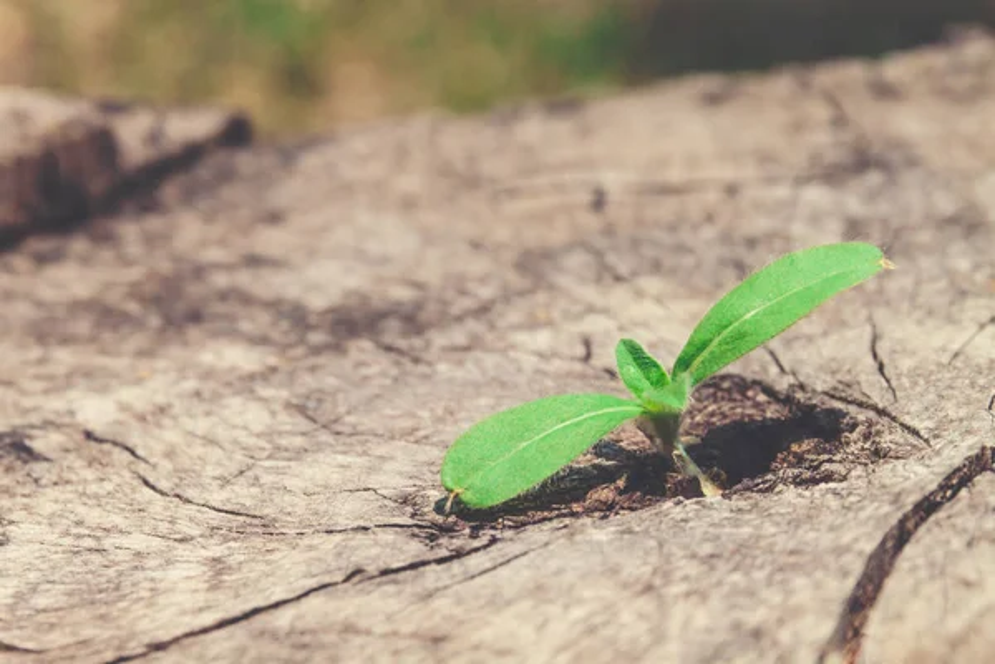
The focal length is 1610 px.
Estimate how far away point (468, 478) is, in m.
0.16
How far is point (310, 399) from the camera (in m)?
0.20
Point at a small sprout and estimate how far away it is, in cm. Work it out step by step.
Location: (654, 389)
Edges: (448, 502), (879, 249)
Span in the image = √((879 - 448)² + (502 - 249)²) = 500 px
Actual span ≈ 5.2 cm
Depth = focal length · actual span / span in the image = 1610 · 5.2 / 500 = 16.7 cm
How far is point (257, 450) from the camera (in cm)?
18.6
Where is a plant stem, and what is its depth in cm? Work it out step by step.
Location: (675, 447)
Edges: (649, 415), (715, 495)
Span in the image = √((715 - 649)² + (495 - 415)²) = 104 px
Actual span ≈ 1.1 cm
Depth = focal length · actual span / span in the image = 1610 · 1.1 / 104 = 17.0 cm
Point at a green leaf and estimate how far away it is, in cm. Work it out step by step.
Location: (773, 302)
Edges: (674, 366), (869, 244)
Span in the image = √((869 - 674)² + (366 - 244)²) = 230 px
Actual span ≈ 2.4 cm
Depth = focal length · actual span / span in the image = 1610 · 2.4 / 230 = 16.8 cm
